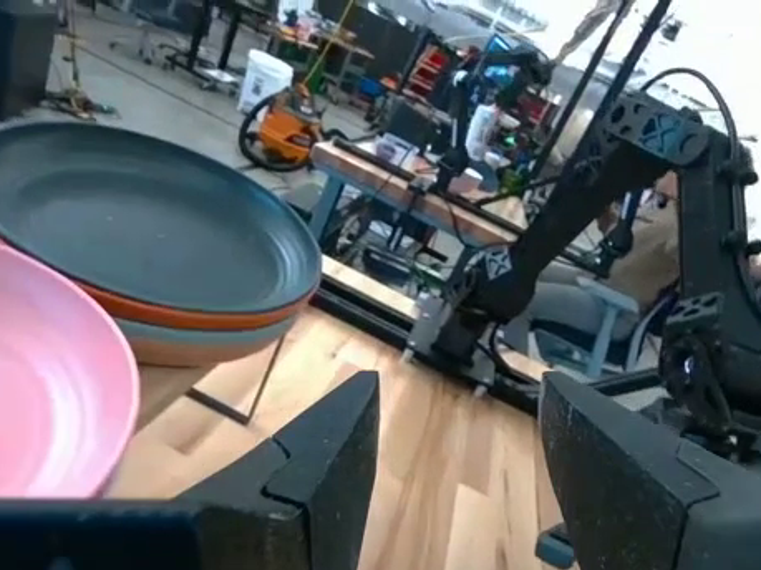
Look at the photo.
The TCP must translate sideways to align with the orange plate at (216, 320), by 11.3 centimeters to the left.
The axial distance from the jaws to the orange plate at (216, 320) is 15.5 centimeters.
